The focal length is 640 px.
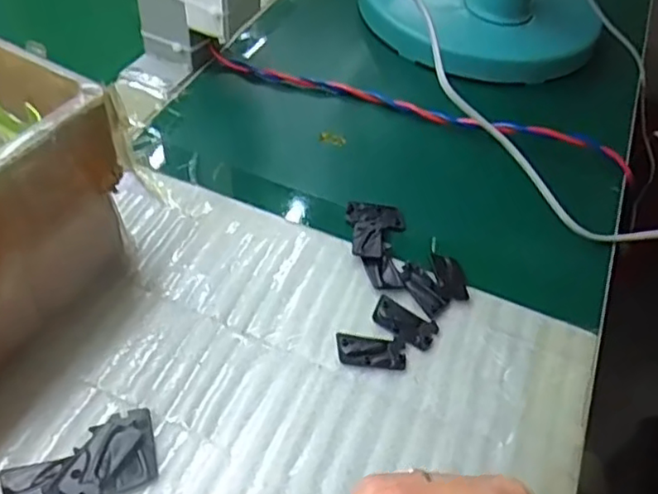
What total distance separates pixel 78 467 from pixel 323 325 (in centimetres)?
12.6

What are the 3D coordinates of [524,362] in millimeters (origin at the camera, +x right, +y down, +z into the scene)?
(97, 57, 316)

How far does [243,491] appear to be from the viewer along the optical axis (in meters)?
0.262

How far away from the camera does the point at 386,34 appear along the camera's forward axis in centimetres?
50.0

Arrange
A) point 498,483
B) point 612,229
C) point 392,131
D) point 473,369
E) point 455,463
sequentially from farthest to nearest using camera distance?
point 392,131, point 612,229, point 473,369, point 455,463, point 498,483

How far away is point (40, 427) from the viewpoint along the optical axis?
0.275 m

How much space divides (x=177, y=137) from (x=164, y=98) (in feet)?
0.138

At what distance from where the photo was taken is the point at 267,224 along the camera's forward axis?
1.191ft

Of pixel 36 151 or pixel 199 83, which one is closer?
pixel 36 151

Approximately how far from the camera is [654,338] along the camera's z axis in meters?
1.034

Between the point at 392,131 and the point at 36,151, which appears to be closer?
the point at 36,151

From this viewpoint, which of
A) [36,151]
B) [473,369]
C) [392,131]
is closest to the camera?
[36,151]

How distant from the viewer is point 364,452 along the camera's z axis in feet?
0.911

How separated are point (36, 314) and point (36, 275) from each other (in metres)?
0.020

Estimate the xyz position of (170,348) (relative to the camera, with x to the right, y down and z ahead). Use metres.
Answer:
(-0.075, 0.048, 0.305)

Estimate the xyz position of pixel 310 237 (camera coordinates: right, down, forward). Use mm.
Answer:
(-10, -5, 358)

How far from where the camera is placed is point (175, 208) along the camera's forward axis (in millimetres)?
365

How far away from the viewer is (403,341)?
31.5cm

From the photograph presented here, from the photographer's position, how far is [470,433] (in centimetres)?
28.9

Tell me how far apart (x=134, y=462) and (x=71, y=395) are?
0.151 feet

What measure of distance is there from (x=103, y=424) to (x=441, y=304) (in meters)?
0.171

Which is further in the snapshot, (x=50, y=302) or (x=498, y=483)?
(x=50, y=302)

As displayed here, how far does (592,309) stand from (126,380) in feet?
0.801
